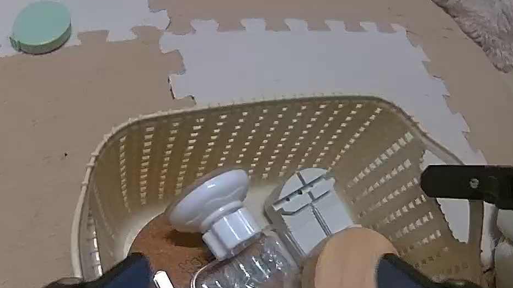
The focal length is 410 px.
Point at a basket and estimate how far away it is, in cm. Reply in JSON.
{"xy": [373, 148], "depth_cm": 26.3}
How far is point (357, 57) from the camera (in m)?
0.397
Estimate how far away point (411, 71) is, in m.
0.419
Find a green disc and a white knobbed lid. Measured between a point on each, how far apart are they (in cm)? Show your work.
Green disc: pixel (42, 26), depth ≈ 28.1 cm
White knobbed lid: pixel (210, 208), depth ≈ 21.1 cm
Gap in the image plane ≈ 19.9 cm
Depth gap = 28.1 − 21.1 = 7.0 cm
Distance = √(gap in the image plane² + depth gap²) = √(19.9² + 7.0²) = 21.1 cm
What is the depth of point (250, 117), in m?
0.211
